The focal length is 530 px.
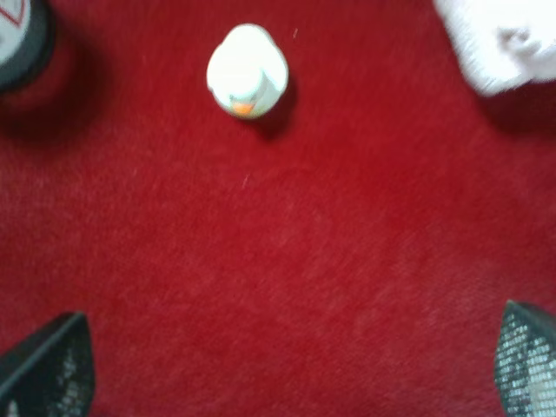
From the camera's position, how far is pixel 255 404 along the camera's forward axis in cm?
31.4

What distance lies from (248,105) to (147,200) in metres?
0.087

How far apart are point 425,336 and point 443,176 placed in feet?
0.313

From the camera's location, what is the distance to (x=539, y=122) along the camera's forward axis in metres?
0.319

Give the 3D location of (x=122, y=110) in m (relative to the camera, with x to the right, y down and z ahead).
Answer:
(-0.096, -0.060, 0.325)

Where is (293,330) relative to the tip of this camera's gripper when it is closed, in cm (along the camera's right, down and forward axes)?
(0.5, 4.3, 19.5)

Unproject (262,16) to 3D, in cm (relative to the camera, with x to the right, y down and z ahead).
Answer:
(-1.1, -11.8, 32.8)

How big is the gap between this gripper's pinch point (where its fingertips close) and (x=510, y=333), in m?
0.051

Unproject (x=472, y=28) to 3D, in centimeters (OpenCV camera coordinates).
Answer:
(9.8, -9.2, 27.3)

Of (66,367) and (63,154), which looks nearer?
(66,367)

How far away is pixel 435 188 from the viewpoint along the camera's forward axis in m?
0.318

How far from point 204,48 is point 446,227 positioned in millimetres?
182

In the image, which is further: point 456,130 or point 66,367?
point 456,130

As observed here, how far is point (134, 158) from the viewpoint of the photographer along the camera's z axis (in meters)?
0.323

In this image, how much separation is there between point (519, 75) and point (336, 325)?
0.552 feet

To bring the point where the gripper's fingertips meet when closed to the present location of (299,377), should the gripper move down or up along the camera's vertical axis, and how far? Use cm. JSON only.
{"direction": "down", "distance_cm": 7.0}

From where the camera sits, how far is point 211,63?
305 mm

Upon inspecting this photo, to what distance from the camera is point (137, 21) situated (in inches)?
12.98

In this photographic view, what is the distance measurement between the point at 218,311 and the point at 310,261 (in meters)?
0.063

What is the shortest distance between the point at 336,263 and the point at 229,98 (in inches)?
4.52

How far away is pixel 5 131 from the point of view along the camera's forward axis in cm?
32.6

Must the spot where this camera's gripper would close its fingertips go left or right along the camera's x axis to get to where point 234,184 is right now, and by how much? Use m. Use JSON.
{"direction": "left", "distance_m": 0.030}

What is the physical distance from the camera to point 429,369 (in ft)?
1.025

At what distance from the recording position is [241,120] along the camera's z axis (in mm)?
323
